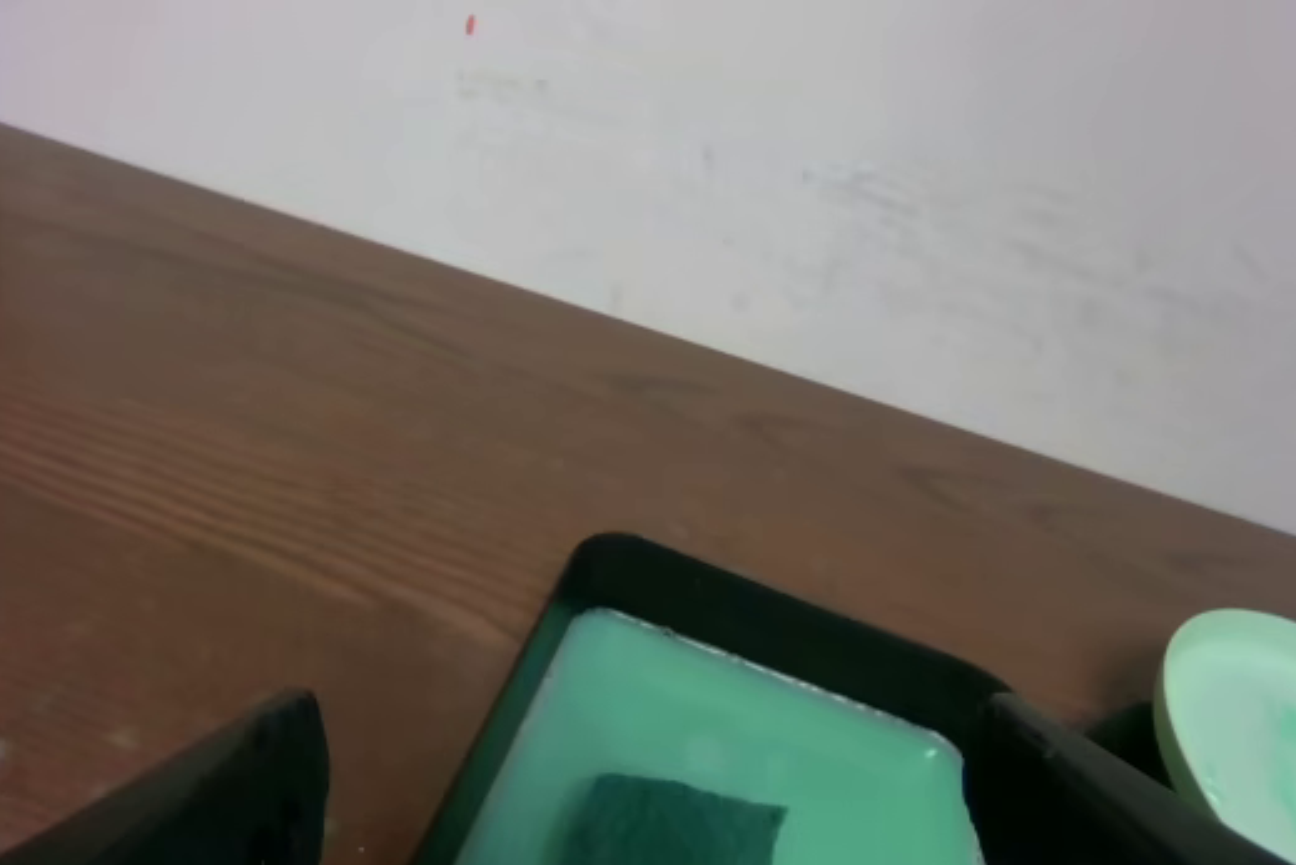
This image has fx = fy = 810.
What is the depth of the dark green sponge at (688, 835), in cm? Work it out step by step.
Real span: about 6.2 cm
Endpoints: (569, 835), (776, 835)
Apparent span = 776 - 569 = 207 px
Depth = focal length * real span / apparent span = 810 * 6.2 / 207 = 24.3 cm
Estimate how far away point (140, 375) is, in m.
0.390
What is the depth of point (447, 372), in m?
0.474
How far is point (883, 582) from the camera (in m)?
0.424
